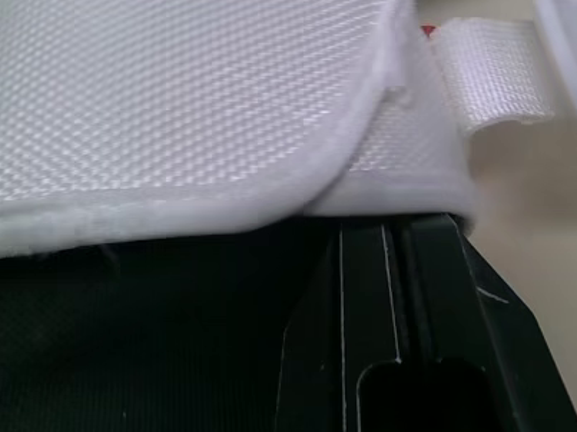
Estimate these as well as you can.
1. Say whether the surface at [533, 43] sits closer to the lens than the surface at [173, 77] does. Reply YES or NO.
NO.
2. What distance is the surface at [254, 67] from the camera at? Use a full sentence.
The z-distance from the camera to the surface at [254, 67] is 8.2 cm.
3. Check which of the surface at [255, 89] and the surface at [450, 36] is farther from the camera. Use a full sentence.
Between the surface at [255, 89] and the surface at [450, 36], the object deeper in the scene is the surface at [450, 36].
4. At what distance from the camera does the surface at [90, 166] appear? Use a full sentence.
Relative to the camera, the surface at [90, 166] sits at a depth of 7.6 cm.
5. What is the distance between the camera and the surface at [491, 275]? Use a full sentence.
The estimated depth of the surface at [491, 275] from the camera is 6.6 cm.
